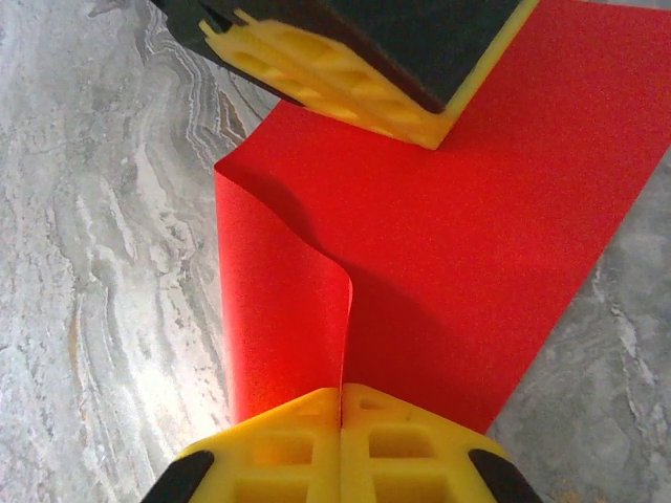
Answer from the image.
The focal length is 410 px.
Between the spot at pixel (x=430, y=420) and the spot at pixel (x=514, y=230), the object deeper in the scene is the spot at pixel (x=514, y=230).
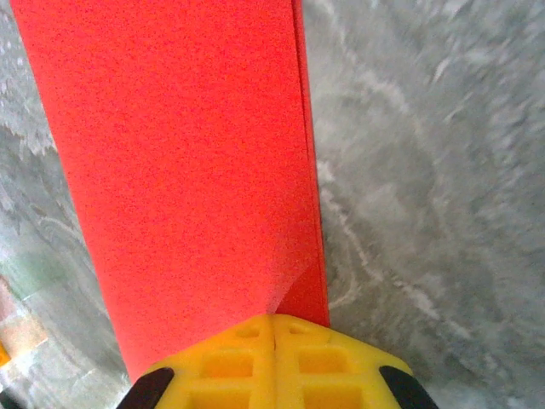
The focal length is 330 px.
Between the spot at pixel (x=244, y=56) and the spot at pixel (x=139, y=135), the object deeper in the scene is the spot at pixel (x=139, y=135).
